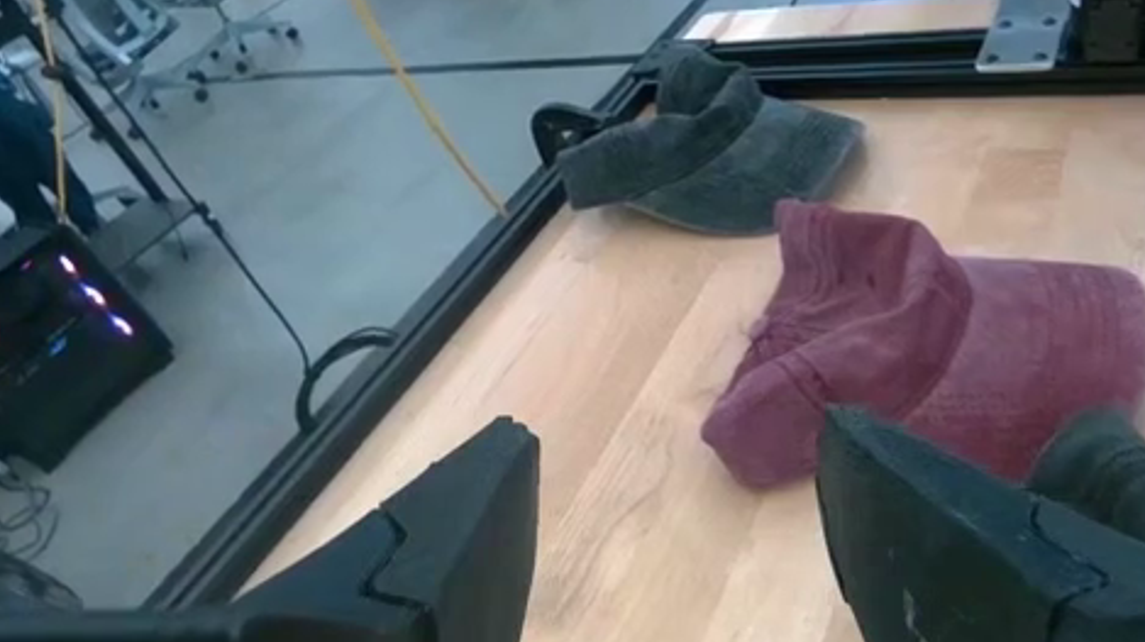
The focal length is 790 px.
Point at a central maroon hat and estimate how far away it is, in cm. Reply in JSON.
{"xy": [972, 345], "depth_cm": 35.8}
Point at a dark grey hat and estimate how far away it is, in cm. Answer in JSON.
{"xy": [733, 150], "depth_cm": 55.2}
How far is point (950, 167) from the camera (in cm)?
52.9
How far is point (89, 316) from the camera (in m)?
2.156
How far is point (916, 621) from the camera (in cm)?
7.9
